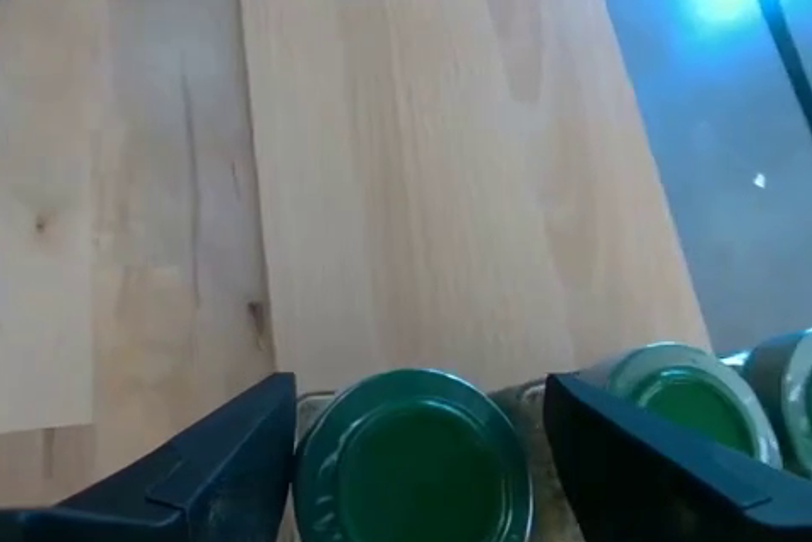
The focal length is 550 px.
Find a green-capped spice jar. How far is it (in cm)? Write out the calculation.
Location: (413, 485)
Edges: (294, 488), (530, 484)
Span in pixels = √((530 - 294)² + (488 - 484)²) = 236 px
Actual span ≈ 4.1 cm
Distance from the camera = focal length · actual span / span in pixels = 550 · 4.1 / 236 = 9.6 cm
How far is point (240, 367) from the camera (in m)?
0.245
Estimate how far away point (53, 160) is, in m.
0.252
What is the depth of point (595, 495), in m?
0.086
